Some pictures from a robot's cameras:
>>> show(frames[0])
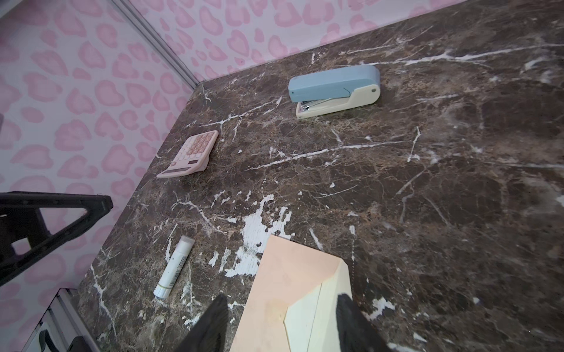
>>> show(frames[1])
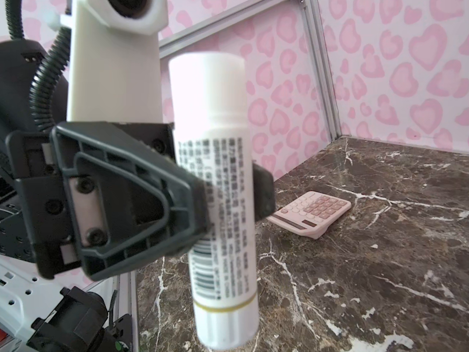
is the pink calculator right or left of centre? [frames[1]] right
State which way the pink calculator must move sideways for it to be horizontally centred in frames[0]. right
